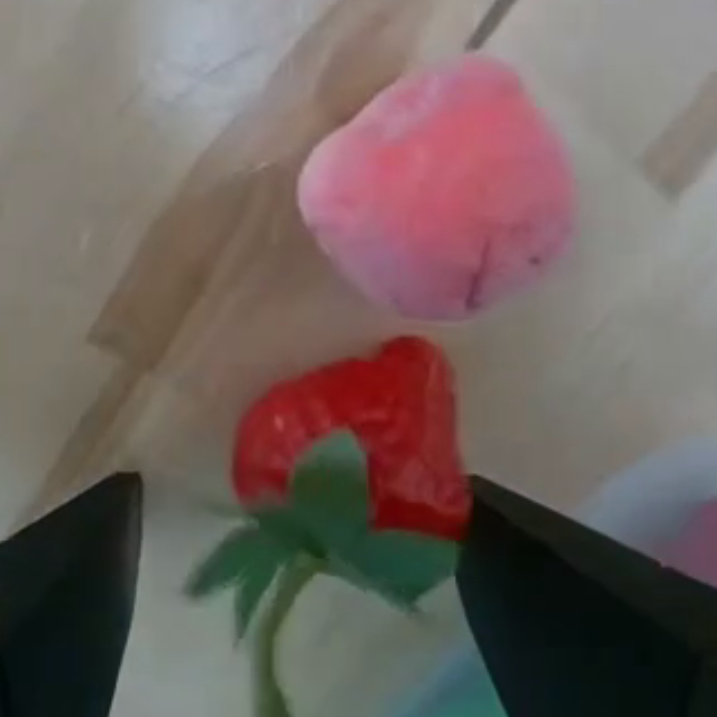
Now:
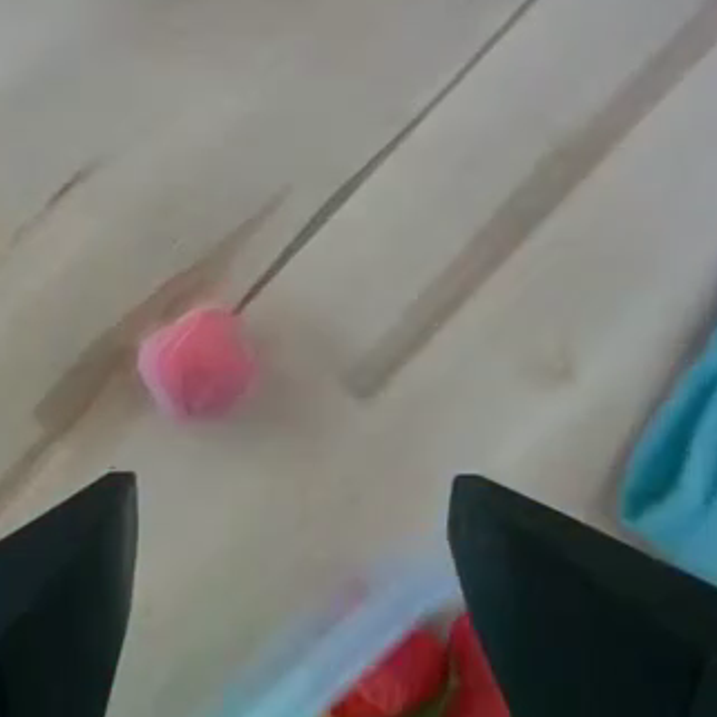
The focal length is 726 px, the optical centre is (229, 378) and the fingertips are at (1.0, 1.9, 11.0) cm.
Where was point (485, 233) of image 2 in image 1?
out of view
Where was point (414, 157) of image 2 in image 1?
out of view
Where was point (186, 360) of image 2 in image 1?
[449, 185]
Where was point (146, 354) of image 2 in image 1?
[315, 176]
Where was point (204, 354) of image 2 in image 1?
[489, 170]
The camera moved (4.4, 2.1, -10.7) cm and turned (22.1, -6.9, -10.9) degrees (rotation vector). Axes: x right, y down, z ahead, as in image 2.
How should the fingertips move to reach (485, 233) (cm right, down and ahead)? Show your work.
In image 1: out of view, so can't triangulate
Depth by eye ≈ 20.6 cm
Right of the camera = (x - centre x) × depth / focal length = (485 - 229) × 20.6 / 726 = 7.3 cm
Down from the camera = (y - centre y) × depth / focal length = (233 - 378) × 20.6 / 726 = -4.1 cm
From the fingertips = (right, down, depth) - fingertips = (7.3, -4.1, 20.6) - (1.0, 1.9, 11.0) = (6.3, -6.0, 9.6) cm
If I closed now, would that point be between the fingertips? no
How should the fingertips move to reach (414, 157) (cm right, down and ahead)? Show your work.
In image 1: out of view, so can't triangulate
Depth by eye ≈ 20.3 cm
Right of the camera = (x - centre x) × depth / focal length = (414 - 229) × 20.3 / 726 = 5.2 cm
Down from the camera = (y - centre y) × depth / focal length = (157 - 378) × 20.3 / 726 = -6.2 cm
From the fingertips = (right, down, depth) - fingertips = (5.2, -6.2, 20.3) - (1.0, 1.9, 11.0) = (4.2, -8.1, 9.3) cm
If I closed now, would that point be between the fingertips? no
